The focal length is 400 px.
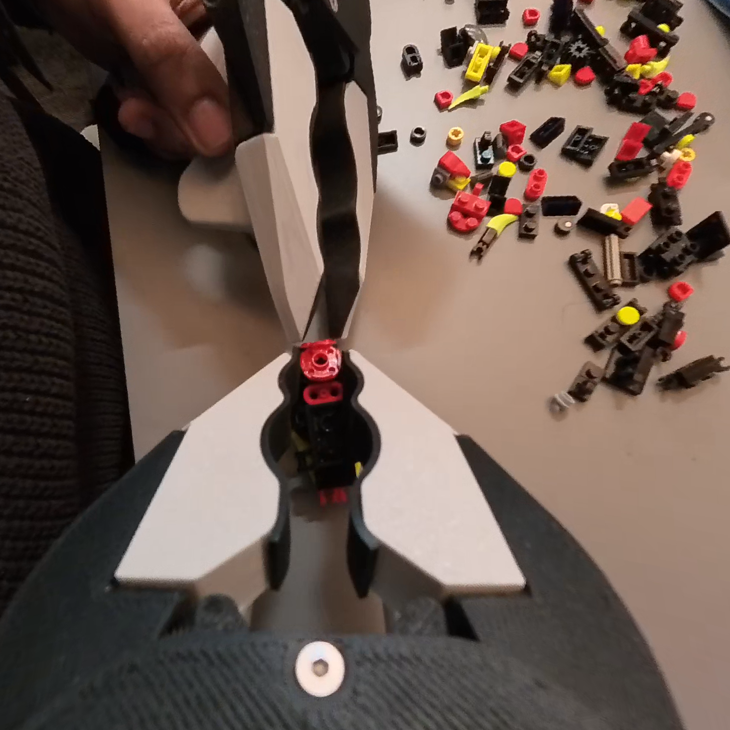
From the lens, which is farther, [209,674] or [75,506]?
[75,506]

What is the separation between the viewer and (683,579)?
165 millimetres

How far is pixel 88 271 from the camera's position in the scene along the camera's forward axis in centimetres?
17.8

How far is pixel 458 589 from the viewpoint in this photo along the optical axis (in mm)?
63

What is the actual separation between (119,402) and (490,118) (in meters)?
0.230

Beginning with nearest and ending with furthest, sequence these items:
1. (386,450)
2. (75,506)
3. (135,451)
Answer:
(386,450)
(75,506)
(135,451)

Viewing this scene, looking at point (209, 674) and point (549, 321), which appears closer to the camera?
point (209, 674)

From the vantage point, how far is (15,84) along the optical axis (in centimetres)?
78.2

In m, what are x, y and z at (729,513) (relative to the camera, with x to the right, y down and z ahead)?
(0.142, 0.060, 0.174)

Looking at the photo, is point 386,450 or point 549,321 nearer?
point 386,450

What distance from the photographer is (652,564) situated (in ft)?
0.543

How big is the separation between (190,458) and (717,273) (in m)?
0.239

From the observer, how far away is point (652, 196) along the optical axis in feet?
0.695

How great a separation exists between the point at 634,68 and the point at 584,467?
8.06 inches

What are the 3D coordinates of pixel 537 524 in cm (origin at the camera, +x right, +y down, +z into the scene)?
(3.0, 2.9, 7.5)

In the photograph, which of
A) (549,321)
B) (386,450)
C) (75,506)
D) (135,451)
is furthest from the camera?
(549,321)

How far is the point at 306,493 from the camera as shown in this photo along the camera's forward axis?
6.38 inches

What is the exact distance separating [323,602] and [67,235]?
19.7 centimetres

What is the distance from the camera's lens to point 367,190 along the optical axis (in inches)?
6.83

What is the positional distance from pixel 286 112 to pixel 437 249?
0.316 feet

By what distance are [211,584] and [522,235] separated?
0.646ft

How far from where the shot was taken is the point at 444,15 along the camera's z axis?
0.243 m

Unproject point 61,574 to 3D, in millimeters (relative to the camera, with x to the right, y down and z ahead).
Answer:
(-48, 33, 57)
